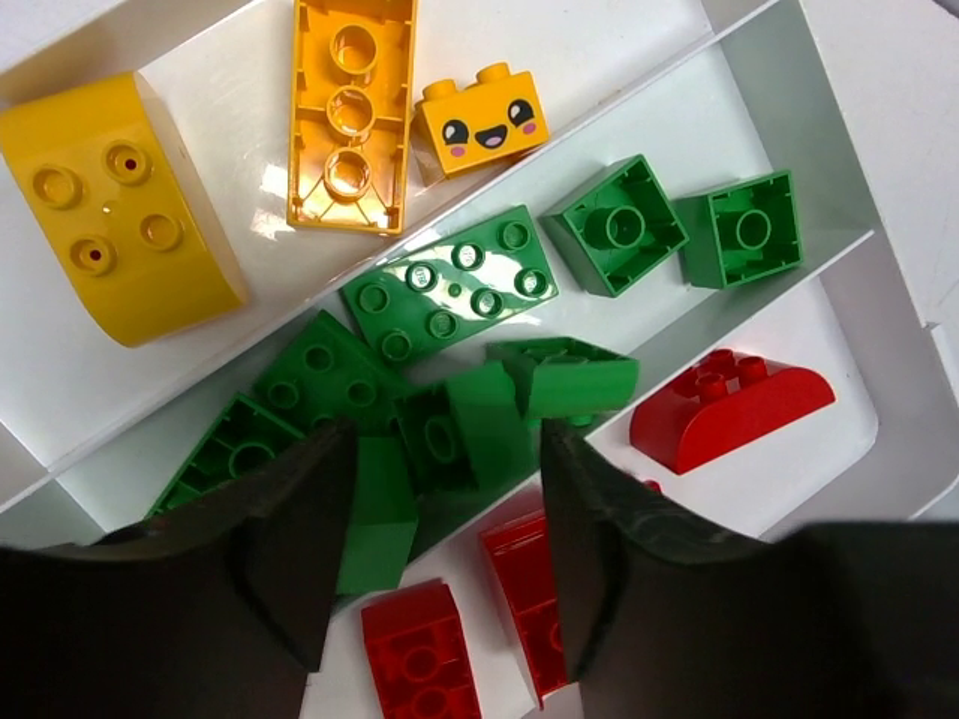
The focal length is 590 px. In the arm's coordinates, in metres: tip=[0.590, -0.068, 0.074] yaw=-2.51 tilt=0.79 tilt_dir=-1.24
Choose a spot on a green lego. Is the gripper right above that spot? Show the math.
Green lego: pixel (615, 228)
Going straight down, the gripper lands at: (427, 410)
Error right in the image ≈ 0.065 m
Error up in the image ≈ 0.055 m
Image right, in the arm's axes = (cos(yaw), sin(yaw)) = (cos(-2.51), sin(-2.51)) = (-0.807, -0.590)
Image up, in the arm's axes = (-sin(yaw), cos(yaw)) = (0.590, -0.807)
Move = error right · image right + error up · image up = 0.065 · (-0.807, -0.590) + 0.055 · (0.590, -0.807) = (-0.020, -0.083) m
Goal = tip + move = (0.590, -0.068) + (-0.020, -0.083) = (0.570, -0.151) m
Distance to move = √((-0.020)² + (-0.083)²) = 0.085 m
Lined up (within 0.02 m)? 0.085 ≥ 0.02, so no
